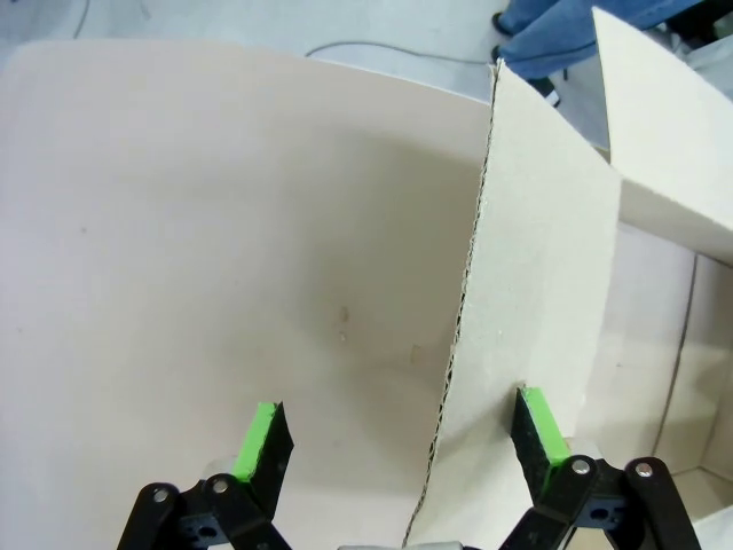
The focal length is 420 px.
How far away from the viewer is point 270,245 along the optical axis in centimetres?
26.4

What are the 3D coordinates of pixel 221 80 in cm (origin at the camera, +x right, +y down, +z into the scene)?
(-9.9, -13.8, 25.1)

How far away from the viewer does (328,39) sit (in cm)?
113.3

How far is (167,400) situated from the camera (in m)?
0.257

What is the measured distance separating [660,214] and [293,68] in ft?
0.930

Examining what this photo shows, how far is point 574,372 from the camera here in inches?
6.54

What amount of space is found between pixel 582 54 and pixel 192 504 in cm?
121.2

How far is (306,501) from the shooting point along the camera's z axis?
10.93 inches

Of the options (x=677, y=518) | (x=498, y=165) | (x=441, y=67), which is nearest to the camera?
(x=677, y=518)

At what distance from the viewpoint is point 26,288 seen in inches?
9.18

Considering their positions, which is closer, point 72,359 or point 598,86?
point 72,359

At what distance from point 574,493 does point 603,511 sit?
0.017 m

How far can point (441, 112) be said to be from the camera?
0.913ft

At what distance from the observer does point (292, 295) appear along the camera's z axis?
26.8 cm

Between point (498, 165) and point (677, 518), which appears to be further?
point (498, 165)

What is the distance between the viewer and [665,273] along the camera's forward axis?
1.051 feet

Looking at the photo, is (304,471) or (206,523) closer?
(206,523)

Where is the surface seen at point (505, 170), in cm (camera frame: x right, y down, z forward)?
(4.2, -3.3, 11.8)

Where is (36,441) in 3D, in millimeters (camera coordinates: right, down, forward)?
(-264, 128, 238)

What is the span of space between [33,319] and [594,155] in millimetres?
362

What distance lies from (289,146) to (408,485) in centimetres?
26.0

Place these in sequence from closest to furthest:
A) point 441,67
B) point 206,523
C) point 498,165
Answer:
1. point 206,523
2. point 498,165
3. point 441,67

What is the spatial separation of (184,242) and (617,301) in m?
0.341
